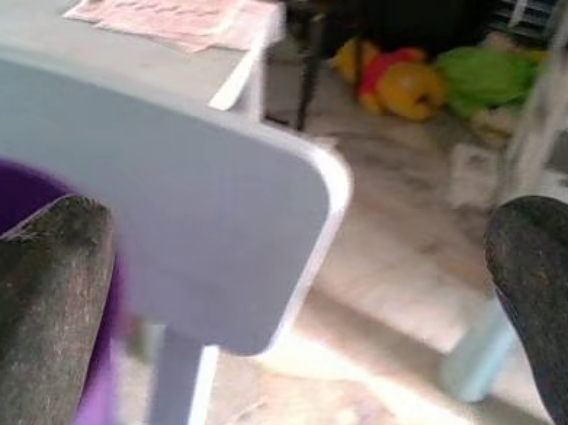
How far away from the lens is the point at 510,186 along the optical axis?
1.320 m

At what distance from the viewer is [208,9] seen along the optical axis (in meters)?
0.988

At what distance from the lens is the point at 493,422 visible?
1.003 meters

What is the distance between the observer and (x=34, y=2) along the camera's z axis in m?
0.942

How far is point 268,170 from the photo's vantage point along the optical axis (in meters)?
0.412

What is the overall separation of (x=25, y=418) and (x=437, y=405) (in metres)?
1.033

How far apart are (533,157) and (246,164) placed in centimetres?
91.1

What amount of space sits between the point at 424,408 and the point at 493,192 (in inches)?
23.11

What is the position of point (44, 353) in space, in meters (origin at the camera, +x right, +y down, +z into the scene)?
(-0.028, 0.016, 0.068)

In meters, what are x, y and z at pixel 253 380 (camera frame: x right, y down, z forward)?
(-0.052, 0.280, 1.000)

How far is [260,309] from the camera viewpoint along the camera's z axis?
1.529 ft

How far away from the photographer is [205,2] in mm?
1009

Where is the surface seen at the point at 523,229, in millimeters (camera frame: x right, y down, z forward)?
(37, 3, 93)

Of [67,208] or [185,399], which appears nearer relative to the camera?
[67,208]

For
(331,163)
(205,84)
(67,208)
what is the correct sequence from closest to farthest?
1. (67,208)
2. (331,163)
3. (205,84)

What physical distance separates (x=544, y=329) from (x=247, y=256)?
366 mm

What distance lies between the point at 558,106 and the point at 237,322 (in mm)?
868

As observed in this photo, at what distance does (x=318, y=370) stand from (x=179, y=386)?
54.7 cm

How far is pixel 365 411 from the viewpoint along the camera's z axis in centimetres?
98.9

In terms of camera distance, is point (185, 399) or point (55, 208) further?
point (185, 399)

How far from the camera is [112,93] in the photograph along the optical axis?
422 mm

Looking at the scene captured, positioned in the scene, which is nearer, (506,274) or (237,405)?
(506,274)

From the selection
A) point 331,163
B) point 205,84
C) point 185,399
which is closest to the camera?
point 331,163
